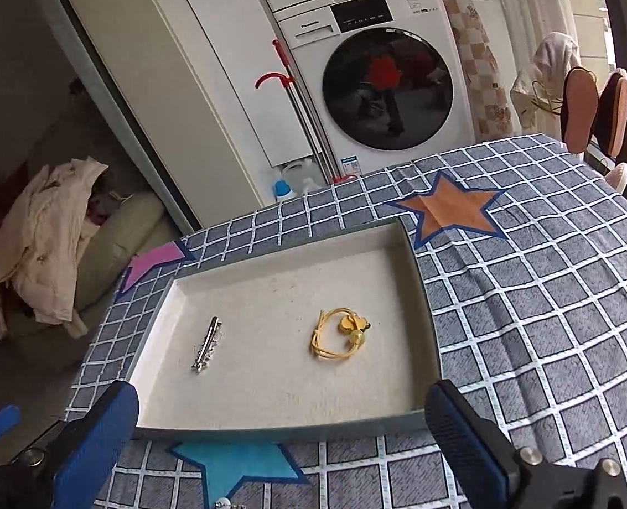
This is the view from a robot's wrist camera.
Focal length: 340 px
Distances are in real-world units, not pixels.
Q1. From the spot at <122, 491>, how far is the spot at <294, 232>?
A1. About 14.7 inches.

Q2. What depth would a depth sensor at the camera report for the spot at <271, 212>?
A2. It's about 20.5 inches away.

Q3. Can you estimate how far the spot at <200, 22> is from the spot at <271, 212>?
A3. About 40.5 inches apart.

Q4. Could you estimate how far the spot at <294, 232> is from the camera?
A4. I'd say 18.0 inches.

